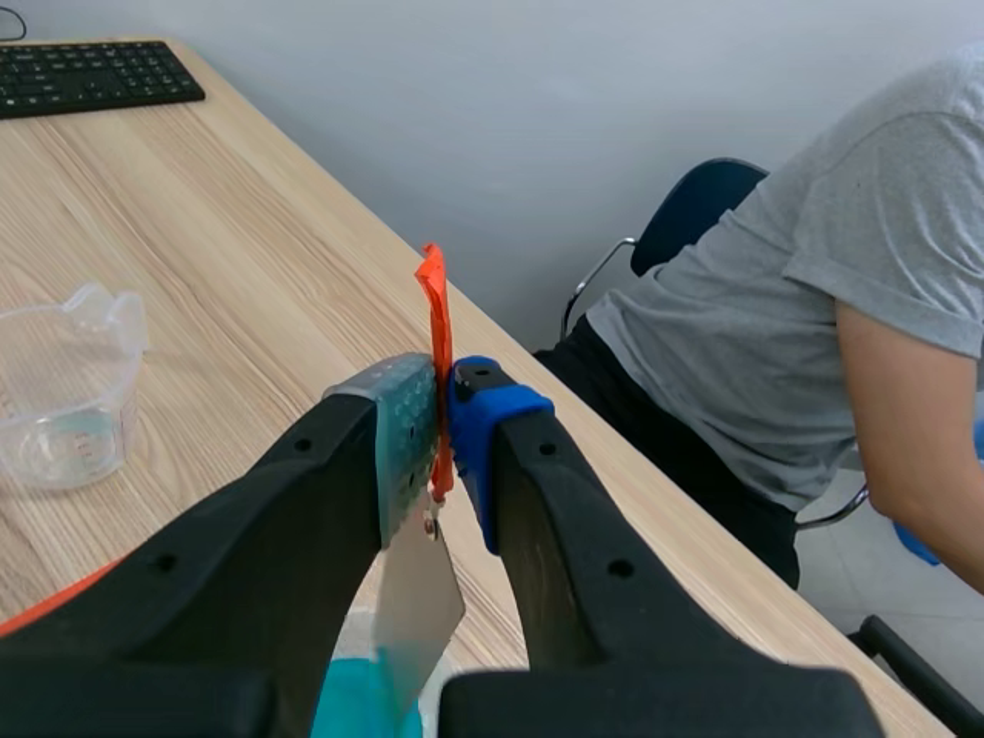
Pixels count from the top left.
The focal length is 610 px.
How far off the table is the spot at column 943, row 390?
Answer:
Its height is 11.8 cm.
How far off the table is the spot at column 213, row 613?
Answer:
Its height is 32.7 cm.
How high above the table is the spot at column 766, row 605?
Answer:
Its height is 0.0 cm.
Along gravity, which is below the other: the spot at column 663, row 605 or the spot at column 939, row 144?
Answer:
It's the spot at column 939, row 144.
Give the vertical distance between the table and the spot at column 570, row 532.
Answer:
It's 33.5 cm up.
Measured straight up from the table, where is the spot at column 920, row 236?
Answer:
Its height is 21.1 cm.
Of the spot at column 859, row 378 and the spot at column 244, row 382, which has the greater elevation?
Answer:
The spot at column 859, row 378 is higher.
